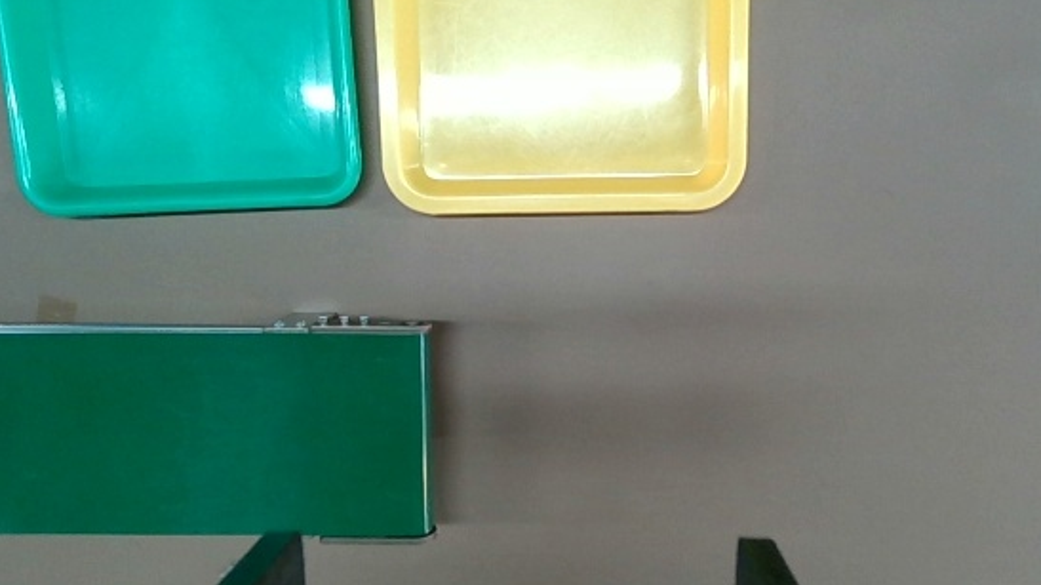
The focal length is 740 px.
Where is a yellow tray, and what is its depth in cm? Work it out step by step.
Position in the image: (562, 18)
Edges: (375, 20), (748, 20)
Apparent size = 748 − 375 = 373 px
Real size ≈ 26.6 cm
Depth = focal length × real size / apparent size = 740 × 26.6 / 373 = 52.8 cm
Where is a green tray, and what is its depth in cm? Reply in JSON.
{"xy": [172, 18], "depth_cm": 54.3}
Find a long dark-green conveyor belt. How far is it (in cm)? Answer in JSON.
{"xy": [191, 427], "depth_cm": 51.5}
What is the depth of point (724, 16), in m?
0.530
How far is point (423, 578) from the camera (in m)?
0.606
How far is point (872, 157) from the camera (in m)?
0.561
